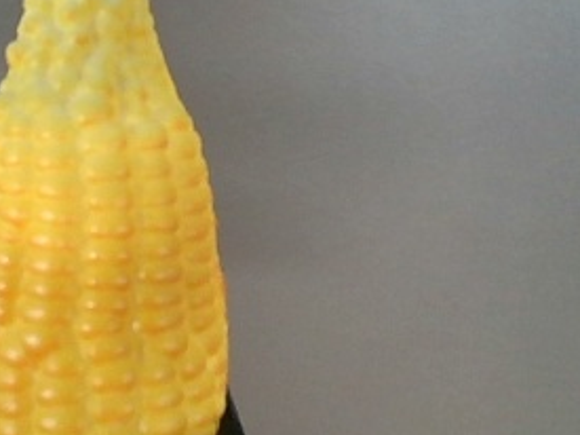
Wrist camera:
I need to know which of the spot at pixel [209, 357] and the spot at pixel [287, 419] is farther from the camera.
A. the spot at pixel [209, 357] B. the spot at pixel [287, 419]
B. the spot at pixel [287, 419]
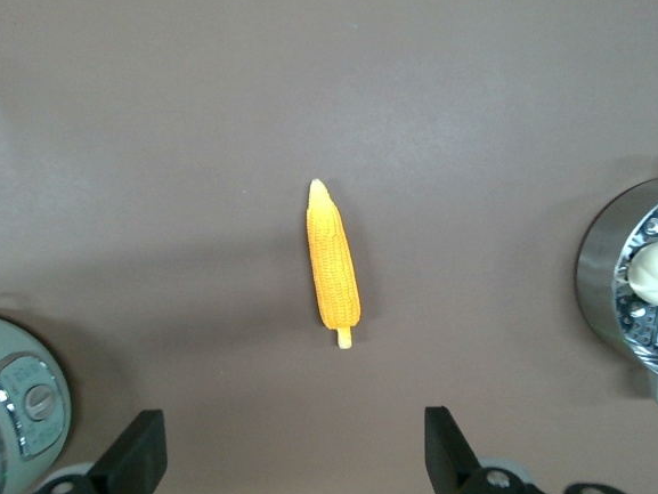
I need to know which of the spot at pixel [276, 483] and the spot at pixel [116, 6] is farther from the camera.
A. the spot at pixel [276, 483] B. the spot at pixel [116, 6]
A. the spot at pixel [276, 483]
